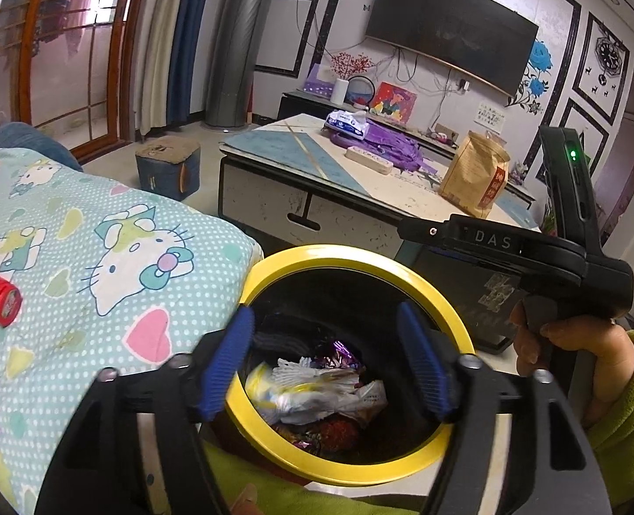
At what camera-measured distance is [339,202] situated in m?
0.713

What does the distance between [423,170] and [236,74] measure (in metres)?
1.718

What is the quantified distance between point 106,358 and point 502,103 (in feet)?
7.798

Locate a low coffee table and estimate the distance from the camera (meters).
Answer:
(305, 192), 0.732 meters

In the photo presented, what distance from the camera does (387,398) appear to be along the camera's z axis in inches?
14.18

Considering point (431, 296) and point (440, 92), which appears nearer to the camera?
point (431, 296)

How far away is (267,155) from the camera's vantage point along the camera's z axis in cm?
73.1

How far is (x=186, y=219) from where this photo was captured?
229 millimetres

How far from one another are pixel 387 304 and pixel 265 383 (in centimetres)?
20.8

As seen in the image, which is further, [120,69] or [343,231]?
[120,69]

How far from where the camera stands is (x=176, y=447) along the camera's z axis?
43 mm

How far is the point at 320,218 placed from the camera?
769 mm

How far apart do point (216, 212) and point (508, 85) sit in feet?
7.060

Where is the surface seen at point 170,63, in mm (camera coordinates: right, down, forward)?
(-1042, -1338, 1319)

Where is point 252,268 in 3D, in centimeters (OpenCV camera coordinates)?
(-6.7, 1.1, 27.5)

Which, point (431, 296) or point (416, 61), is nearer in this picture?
point (431, 296)

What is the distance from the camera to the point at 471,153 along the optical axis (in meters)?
0.686

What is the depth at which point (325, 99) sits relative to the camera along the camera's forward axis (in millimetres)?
1740

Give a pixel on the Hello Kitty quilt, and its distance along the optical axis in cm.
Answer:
(104,245), 17.3 cm
